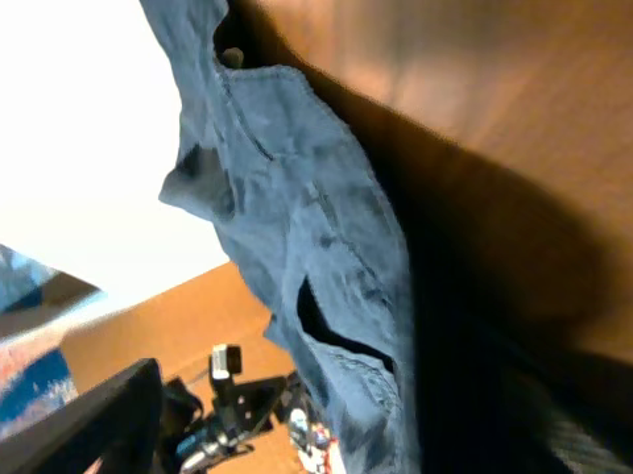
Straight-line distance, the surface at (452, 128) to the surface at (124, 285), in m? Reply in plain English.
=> About 1.094 meters.
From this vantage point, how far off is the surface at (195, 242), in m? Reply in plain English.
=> The depth is 1.020 meters.
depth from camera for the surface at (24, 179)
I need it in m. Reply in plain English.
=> About 0.564 meters from the camera.
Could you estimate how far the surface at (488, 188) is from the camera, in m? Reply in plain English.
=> The camera is 0.064 meters from the surface at (488, 188).
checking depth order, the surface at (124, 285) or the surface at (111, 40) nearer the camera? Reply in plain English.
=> It's the surface at (111, 40).
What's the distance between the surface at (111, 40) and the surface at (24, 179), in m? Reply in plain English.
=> ~0.246 meters
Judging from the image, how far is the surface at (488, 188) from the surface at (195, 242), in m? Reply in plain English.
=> approx 1.004 meters
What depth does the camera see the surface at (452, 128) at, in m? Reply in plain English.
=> About 0.065 meters from the camera.
